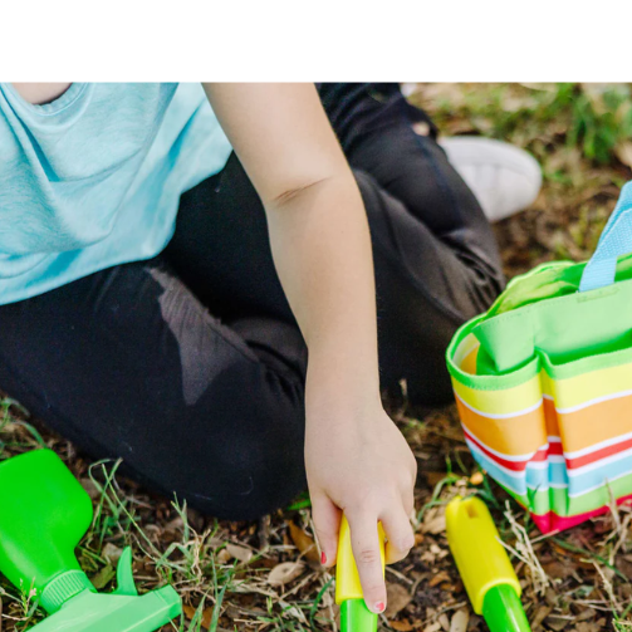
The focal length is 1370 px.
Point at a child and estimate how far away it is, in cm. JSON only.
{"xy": [136, 308], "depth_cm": 101.0}
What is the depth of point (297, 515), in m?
1.05
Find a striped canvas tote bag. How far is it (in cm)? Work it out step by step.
Position in the image: (564, 378)
Edge pixels: (534, 519), (630, 182)
Size in the image = √((630 - 534)² + (519 - 182)²) = 350 px
Real size ≈ 24.7 cm
Depth = focal length × real size / size in the image = 1370 × 24.7 / 350 = 96.7 cm
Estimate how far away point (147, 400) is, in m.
1.01
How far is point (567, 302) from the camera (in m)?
0.95
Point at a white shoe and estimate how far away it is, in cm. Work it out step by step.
Position in the image: (495, 174)
Edge pixels: (441, 137), (533, 201)
Size in the image = √((533 - 441)² + (201 - 137)²) = 112 px
Real size ≈ 10.2 cm
Depth = focal length × real size / size in the image = 1370 × 10.2 / 112 = 124.8 cm
